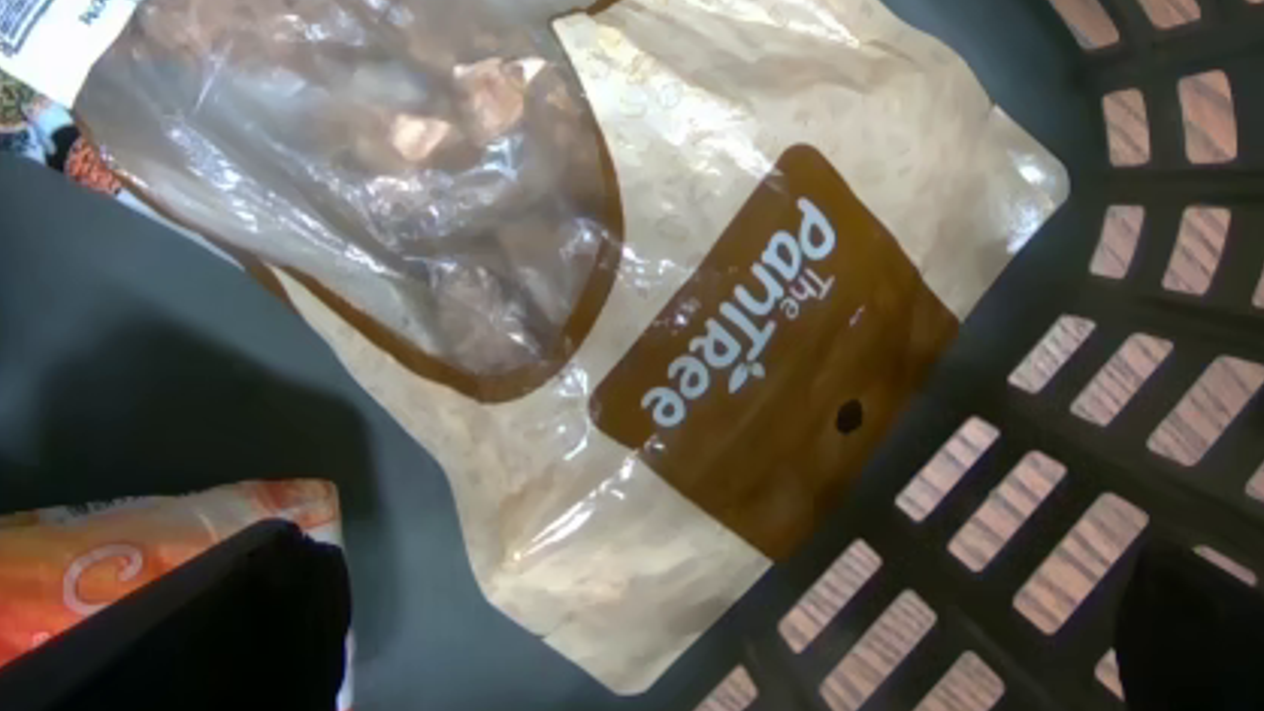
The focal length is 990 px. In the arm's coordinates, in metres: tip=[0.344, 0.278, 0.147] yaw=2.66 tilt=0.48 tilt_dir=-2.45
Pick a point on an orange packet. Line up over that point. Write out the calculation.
Orange packet: pixel (37, 564)
Going straight down, the gripper lands at: (617, 402)
Error right in the picture ≈ -0.096 m
Error up in the picture ≈ -0.022 m
Picture right, in the arm's axes = (cos(yaw), sin(yaw)) = (cos(2.66), sin(2.66)) = (-0.886, 0.463)
Picture up, in the arm's axes = (-sin(yaw), cos(yaw)) = (-0.463, -0.886)
Move = error right × picture right + error up × picture up = -0.096 × (-0.886, 0.463) + (-0.022) × (-0.463, -0.886) = (0.095, -0.025) m
Goal = tip + move = (0.344, 0.278) + (0.095, -0.025) = (0.439, 0.253) m
Distance to move = √(0.095² + (-0.025)²) = 0.098 m
Lined up before moving (within 0.02 m)? 0.098 ≥ 0.02, so no
